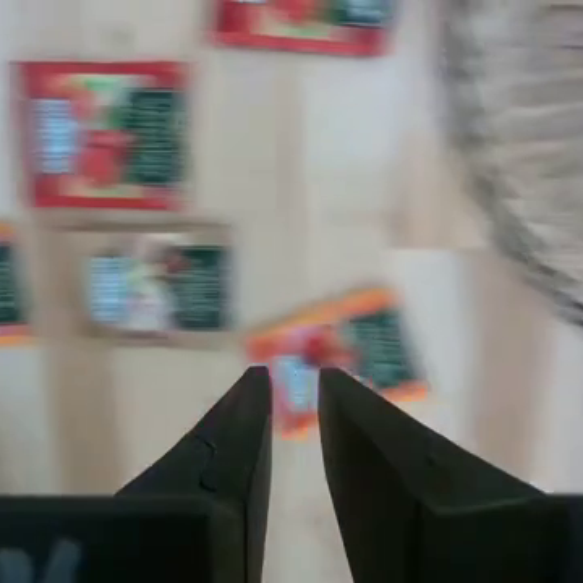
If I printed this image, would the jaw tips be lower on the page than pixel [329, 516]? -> no
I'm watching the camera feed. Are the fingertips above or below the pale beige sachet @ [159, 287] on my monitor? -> below
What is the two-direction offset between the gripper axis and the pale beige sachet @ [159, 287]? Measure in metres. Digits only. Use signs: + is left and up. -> +0.053, -0.033
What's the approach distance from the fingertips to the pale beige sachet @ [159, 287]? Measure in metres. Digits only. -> 0.152
